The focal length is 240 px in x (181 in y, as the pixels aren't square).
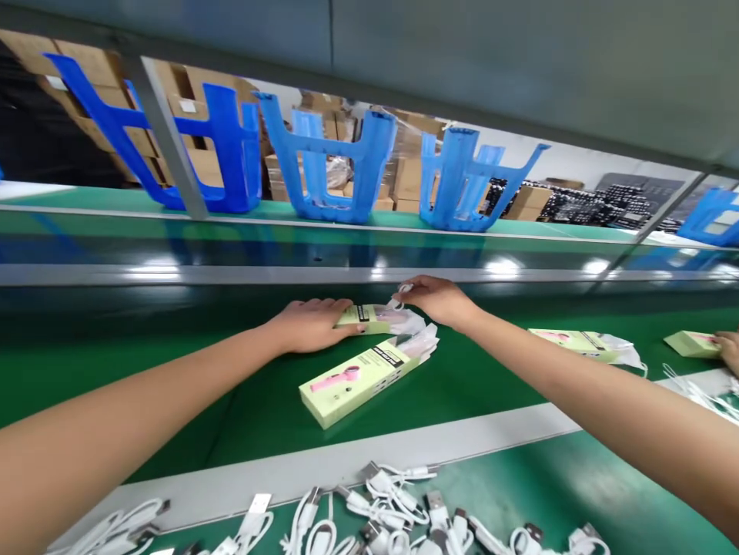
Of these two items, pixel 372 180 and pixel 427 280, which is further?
pixel 372 180

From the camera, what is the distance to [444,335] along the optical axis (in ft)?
1.269

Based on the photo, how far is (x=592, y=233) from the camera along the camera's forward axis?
1.304 metres

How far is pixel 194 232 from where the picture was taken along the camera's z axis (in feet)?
3.089

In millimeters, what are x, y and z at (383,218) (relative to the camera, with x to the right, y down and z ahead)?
(66, -351, 1086)

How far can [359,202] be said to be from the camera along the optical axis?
2.910ft

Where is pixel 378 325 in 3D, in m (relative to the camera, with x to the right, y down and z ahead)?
(0.015, 0.100, 0.386)

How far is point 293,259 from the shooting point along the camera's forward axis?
44.28 inches

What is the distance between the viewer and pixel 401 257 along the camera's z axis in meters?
1.203

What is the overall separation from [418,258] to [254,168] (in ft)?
2.682

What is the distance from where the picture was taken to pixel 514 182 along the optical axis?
2.768 feet

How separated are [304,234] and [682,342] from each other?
1157mm

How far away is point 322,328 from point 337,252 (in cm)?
84.3

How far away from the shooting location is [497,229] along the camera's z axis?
141.0 cm

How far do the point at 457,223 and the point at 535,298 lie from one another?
0.997 meters

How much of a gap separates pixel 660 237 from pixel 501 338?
2055 millimetres

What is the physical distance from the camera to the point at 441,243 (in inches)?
41.61

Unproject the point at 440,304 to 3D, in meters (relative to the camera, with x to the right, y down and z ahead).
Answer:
(0.091, 0.046, 0.298)

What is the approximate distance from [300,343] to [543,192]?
5559mm
